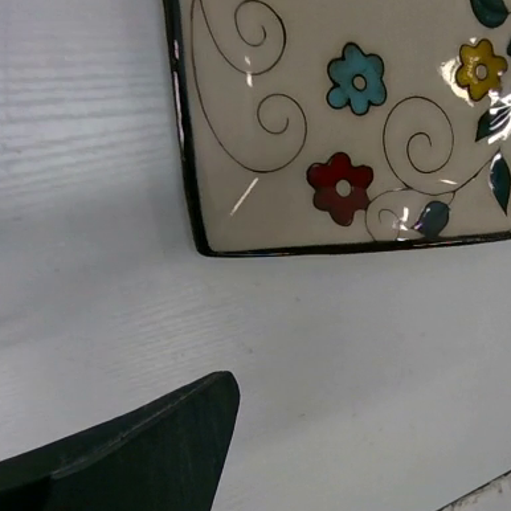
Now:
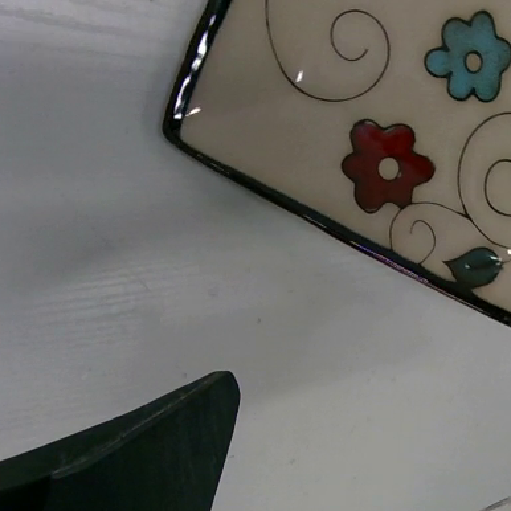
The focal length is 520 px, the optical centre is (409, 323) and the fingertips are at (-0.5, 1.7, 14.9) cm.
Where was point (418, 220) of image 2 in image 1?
[380, 210]
